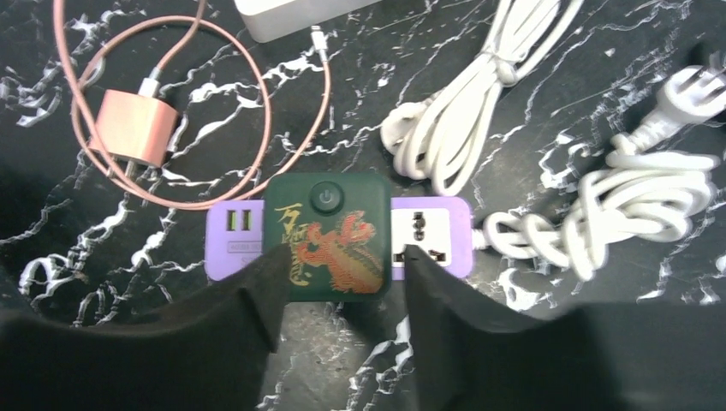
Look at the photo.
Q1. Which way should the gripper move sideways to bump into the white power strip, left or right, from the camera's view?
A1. Left.

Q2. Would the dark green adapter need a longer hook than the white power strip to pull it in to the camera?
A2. No.

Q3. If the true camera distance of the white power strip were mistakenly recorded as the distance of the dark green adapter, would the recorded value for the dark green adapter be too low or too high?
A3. Too high.

